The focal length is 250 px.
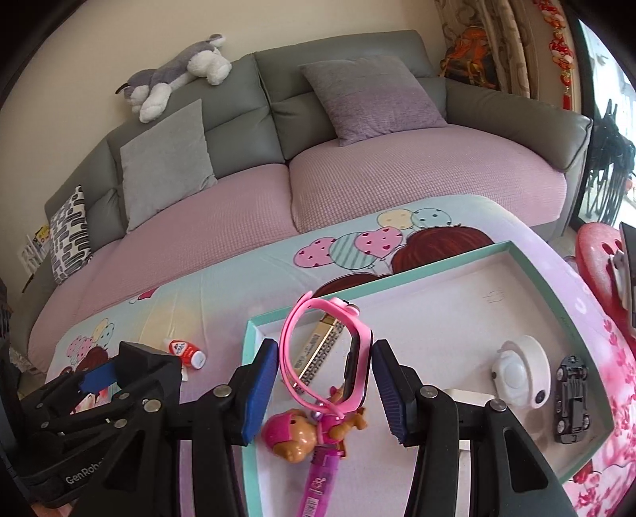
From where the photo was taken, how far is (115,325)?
330 millimetres

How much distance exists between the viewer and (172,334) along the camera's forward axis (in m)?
0.282

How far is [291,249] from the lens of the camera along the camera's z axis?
344 millimetres

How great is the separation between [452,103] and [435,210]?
82.1 centimetres

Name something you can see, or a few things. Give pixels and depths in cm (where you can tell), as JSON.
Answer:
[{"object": "pink watch", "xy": [328, 354], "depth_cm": 21.3}, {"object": "white gadget", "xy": [519, 376], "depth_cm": 13.5}, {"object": "teal tray", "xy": [565, 314]}]

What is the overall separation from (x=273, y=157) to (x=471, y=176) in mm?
675

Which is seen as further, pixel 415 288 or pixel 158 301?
pixel 158 301

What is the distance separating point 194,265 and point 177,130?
0.615 m

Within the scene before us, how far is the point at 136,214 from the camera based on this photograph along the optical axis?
0.653m

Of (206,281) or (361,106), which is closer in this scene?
(206,281)

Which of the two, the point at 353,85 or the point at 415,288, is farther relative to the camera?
the point at 353,85

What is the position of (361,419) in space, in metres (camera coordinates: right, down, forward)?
(0.026, 0.093, 0.144)

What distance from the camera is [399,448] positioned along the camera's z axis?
0.471 ft

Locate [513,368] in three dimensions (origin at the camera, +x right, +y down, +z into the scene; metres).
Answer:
(0.152, 0.069, 0.141)

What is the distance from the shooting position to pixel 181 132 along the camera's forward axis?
635 millimetres

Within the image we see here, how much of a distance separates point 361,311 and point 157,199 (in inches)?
30.97

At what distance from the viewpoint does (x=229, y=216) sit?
49.7 cm

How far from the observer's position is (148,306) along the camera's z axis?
0.338 meters
